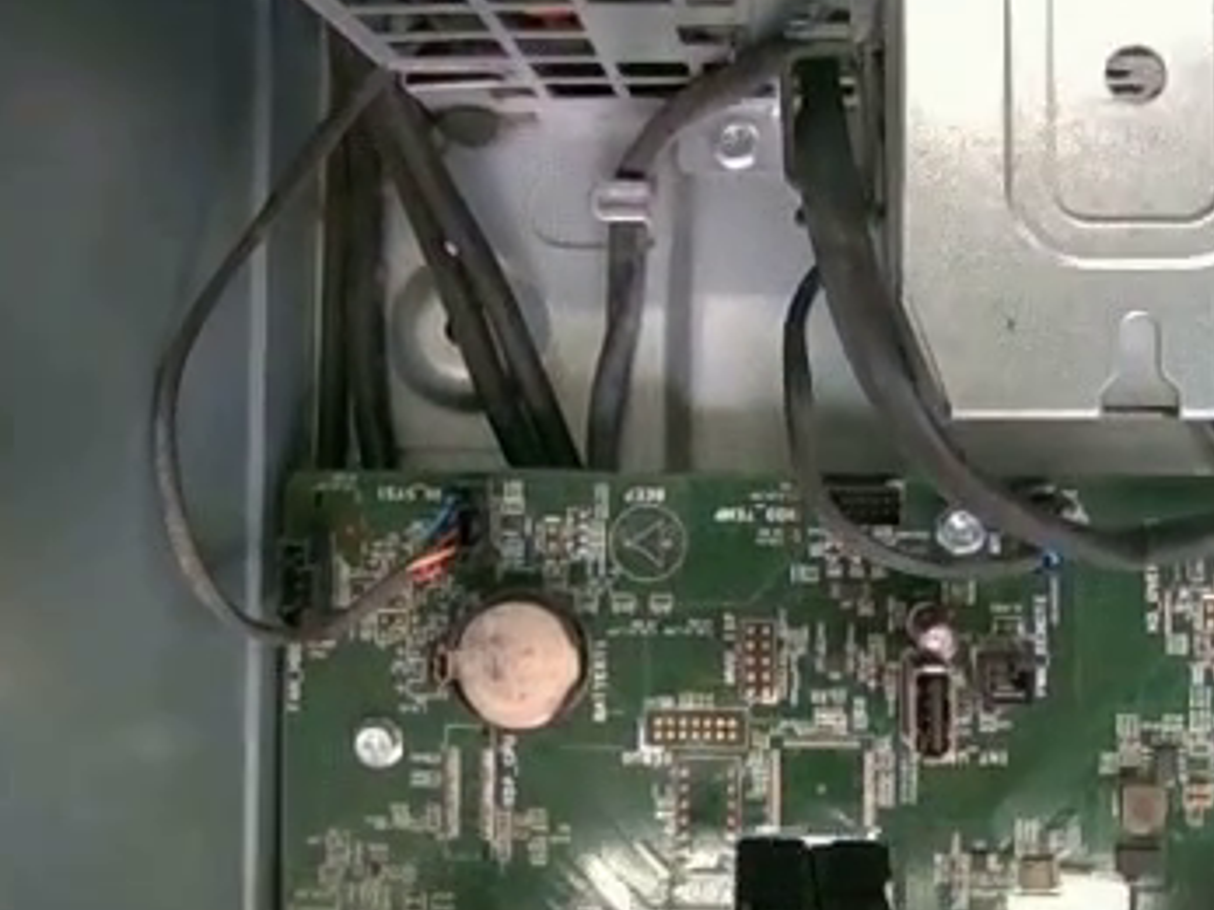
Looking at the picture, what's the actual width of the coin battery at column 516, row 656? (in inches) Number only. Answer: 0.9
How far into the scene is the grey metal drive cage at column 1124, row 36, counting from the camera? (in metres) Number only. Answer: 0.144
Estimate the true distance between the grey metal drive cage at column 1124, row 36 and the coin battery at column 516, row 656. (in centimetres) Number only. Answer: 13.3
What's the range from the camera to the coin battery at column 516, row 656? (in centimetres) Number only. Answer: 21.9
